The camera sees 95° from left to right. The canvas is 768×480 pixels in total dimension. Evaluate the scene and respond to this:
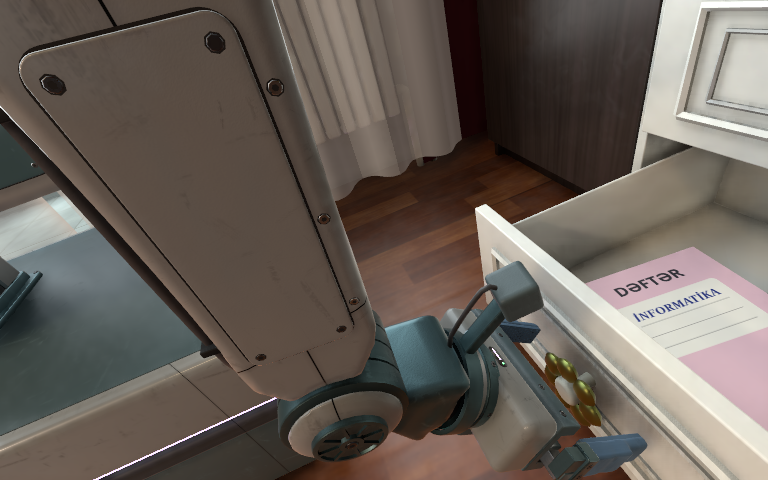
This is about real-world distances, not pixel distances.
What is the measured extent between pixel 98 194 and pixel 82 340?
37.6 centimetres

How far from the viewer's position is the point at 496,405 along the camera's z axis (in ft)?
0.758

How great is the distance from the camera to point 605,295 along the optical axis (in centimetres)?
42.1

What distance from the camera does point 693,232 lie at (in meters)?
0.524

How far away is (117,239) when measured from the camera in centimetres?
10.5

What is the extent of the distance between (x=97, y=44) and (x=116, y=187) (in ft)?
0.108

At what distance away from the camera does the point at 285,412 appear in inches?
6.83

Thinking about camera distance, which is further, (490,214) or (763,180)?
(763,180)

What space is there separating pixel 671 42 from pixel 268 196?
18.84 inches

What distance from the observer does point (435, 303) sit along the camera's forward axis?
605 millimetres

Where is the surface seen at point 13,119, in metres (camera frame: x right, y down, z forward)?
(-0.080, -0.026, 0.076)

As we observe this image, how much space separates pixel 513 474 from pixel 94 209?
0.453 meters

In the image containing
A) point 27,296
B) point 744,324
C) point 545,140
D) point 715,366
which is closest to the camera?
point 715,366

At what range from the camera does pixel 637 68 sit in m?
0.469

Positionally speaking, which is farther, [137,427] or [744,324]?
[744,324]

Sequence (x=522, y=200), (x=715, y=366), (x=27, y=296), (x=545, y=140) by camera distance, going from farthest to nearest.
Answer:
1. (x=522, y=200)
2. (x=545, y=140)
3. (x=27, y=296)
4. (x=715, y=366)

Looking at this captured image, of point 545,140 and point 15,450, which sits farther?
point 545,140

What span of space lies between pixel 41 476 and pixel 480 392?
37.7 centimetres

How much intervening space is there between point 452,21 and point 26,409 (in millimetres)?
953

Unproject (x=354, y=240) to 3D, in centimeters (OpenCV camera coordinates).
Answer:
(-6.8, 0.1, 81.2)

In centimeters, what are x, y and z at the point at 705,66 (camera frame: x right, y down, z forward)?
(32.3, -17.5, 35.4)

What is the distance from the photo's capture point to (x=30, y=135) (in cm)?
7.9

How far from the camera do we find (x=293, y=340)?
0.141 m
